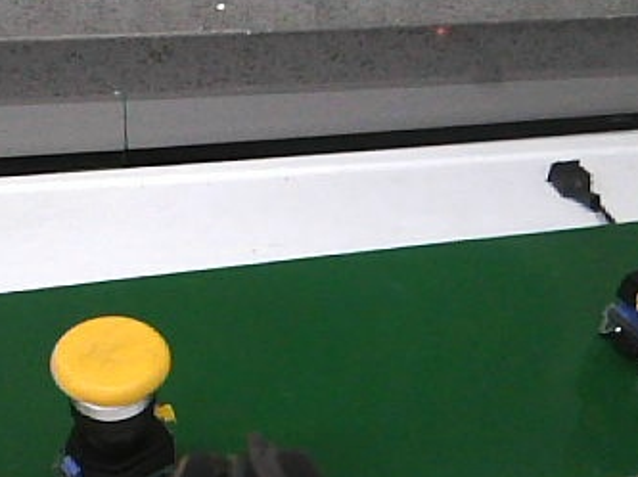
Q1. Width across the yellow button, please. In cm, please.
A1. 3.7

